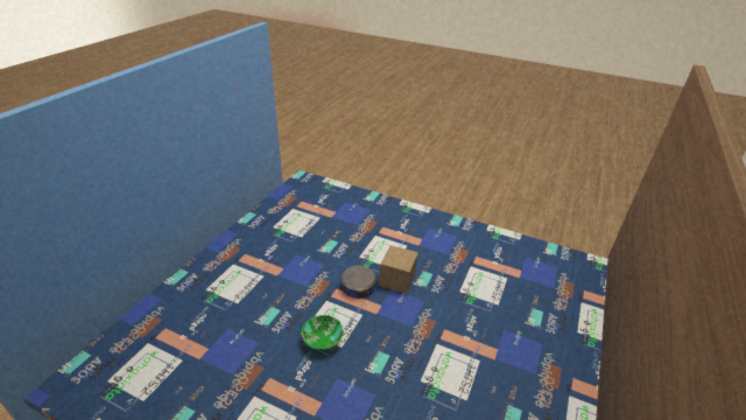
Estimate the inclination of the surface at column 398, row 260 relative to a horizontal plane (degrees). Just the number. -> 0
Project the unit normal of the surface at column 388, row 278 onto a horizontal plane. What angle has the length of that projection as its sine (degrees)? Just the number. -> 90
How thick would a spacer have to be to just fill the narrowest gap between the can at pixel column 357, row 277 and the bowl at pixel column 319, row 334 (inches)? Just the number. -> 4
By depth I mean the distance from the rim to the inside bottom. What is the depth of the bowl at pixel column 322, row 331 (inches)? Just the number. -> 1
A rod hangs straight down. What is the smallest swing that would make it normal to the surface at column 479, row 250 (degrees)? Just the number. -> 0
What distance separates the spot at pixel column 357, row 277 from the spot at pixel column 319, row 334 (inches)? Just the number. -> 7
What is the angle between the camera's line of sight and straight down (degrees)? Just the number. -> 54
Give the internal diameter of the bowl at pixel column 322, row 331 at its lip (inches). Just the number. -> 3
